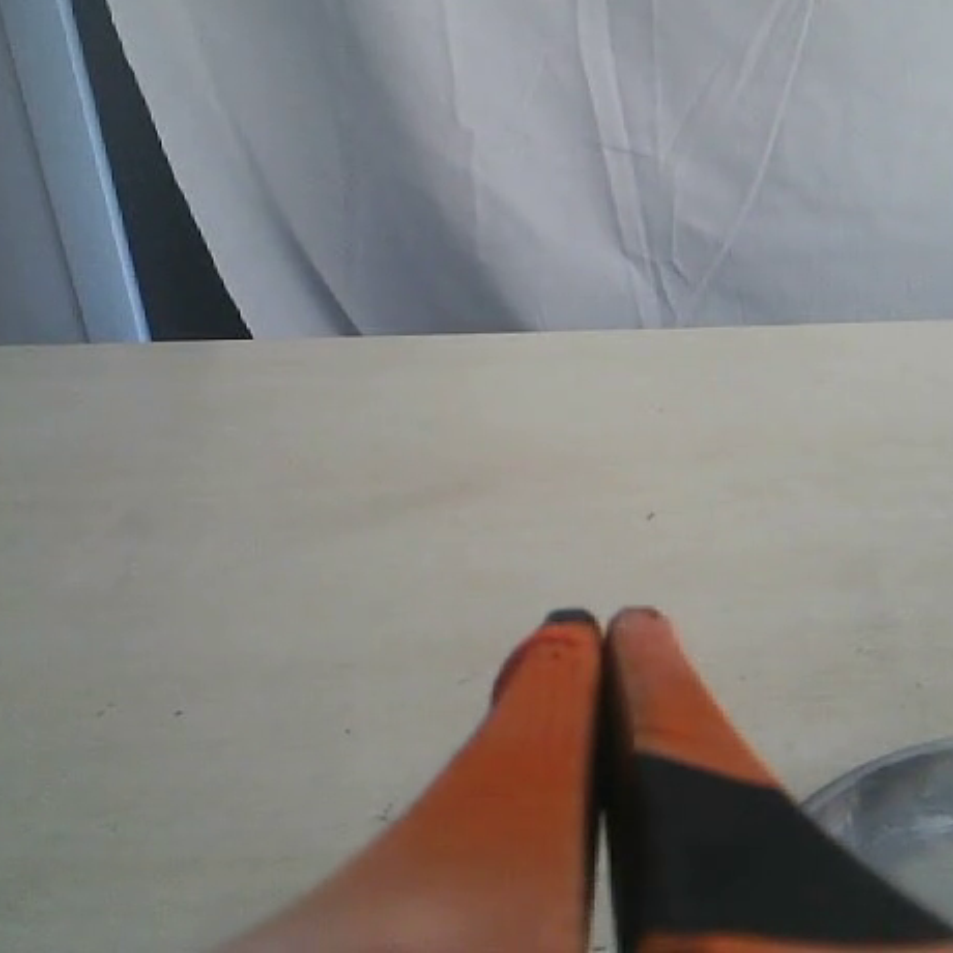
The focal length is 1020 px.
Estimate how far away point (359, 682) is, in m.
0.39
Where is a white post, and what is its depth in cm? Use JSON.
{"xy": [67, 156], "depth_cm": 99.5}
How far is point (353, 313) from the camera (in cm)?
83.4
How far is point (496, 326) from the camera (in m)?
0.83
